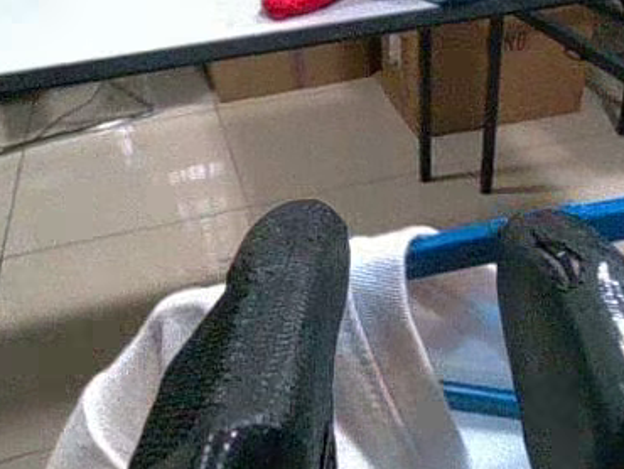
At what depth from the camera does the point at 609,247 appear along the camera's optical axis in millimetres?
81

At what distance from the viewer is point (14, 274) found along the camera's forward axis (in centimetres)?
130.1

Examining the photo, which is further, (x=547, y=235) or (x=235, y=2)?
(x=235, y=2)

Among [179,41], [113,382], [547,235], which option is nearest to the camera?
[547,235]

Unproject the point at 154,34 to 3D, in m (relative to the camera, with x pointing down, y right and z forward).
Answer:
(-0.168, -0.132, 0.573)

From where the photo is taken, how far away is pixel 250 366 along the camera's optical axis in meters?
0.064

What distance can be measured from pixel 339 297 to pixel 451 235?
35mm

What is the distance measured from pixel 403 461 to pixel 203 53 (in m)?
0.492

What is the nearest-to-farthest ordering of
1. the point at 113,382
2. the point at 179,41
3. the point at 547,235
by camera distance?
1. the point at 547,235
2. the point at 113,382
3. the point at 179,41

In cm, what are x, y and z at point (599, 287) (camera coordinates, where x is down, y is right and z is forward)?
(0.6, 3.0, 7.0)

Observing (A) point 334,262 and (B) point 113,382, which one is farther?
(B) point 113,382

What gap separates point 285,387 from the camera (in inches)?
2.45

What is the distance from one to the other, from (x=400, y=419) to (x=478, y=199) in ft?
4.232

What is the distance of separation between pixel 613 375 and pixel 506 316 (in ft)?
0.101

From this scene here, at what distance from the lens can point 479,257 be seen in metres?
0.111

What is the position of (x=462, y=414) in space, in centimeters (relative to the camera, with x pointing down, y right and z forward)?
(3.6, 3.0, 13.8)

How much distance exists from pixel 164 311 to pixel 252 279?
59 millimetres

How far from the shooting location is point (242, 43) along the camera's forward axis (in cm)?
56.9

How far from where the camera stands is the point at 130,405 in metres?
0.140

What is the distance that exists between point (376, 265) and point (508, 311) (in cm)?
2.9

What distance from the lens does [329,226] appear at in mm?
90

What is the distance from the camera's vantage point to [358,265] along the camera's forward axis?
0.114 meters
